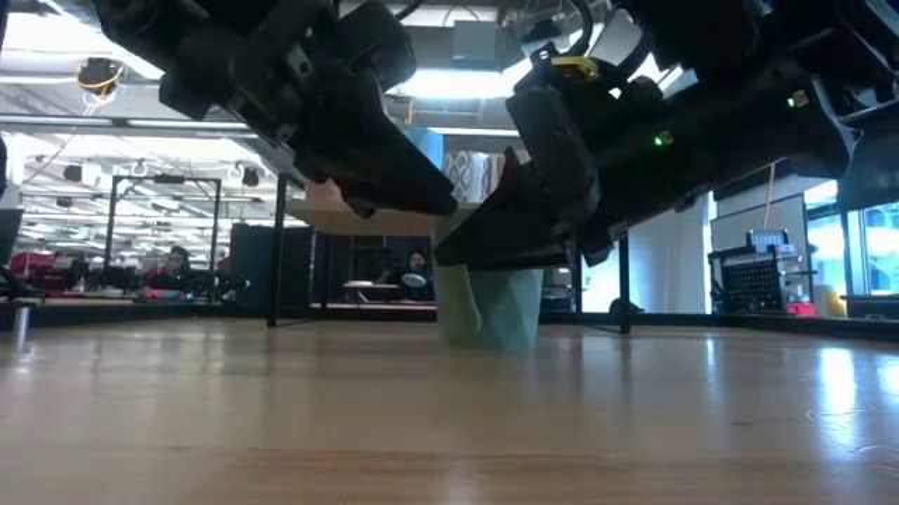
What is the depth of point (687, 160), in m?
0.229
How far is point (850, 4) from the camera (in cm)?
21.9
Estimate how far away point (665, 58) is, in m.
0.237
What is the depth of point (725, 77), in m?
0.229
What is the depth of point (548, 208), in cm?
18.3
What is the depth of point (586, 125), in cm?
24.7
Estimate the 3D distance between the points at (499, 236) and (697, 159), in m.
0.106
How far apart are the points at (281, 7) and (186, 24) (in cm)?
15.8
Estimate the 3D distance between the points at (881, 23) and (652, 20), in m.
0.105
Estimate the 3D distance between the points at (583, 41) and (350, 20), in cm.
14.3
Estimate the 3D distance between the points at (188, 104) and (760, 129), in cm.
35.1
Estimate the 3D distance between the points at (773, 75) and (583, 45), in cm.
9.0
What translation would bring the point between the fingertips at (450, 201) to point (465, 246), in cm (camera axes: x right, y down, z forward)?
0.9, 2.7, -0.5
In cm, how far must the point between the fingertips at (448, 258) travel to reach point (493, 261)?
3.0
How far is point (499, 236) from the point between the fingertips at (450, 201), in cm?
3.9
